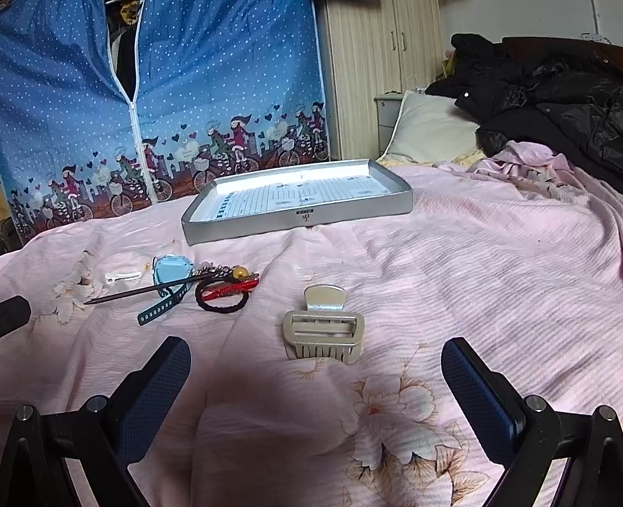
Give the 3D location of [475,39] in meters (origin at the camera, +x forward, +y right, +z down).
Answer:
(0.860, 0.668, -0.883)

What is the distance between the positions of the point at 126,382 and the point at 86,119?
124.0cm

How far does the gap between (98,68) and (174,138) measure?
0.466 metres

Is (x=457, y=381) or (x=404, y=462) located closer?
(x=457, y=381)

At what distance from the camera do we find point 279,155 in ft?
3.893

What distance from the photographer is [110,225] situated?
0.557m

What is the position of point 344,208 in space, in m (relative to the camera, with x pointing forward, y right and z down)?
(0.418, 0.046, -0.064)

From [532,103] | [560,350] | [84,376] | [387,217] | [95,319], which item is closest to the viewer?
[560,350]

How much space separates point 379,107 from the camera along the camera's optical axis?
1271mm

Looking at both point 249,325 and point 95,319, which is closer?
point 249,325

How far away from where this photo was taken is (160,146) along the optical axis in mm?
984

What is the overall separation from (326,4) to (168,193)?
107.0 centimetres

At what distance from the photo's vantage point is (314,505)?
0.381 feet

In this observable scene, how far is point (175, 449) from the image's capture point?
150 mm

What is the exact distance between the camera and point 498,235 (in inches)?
12.33

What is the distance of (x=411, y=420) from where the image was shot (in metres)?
0.153

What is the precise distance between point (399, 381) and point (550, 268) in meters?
0.204

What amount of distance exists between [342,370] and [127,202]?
116.9cm

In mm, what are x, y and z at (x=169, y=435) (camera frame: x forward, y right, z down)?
(159, -96, 122)

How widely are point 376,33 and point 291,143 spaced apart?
2.277ft

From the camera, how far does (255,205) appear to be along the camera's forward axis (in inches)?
20.50

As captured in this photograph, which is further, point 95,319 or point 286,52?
point 286,52

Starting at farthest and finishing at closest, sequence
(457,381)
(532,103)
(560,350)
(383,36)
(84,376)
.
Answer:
(383,36) > (532,103) > (84,376) > (560,350) > (457,381)
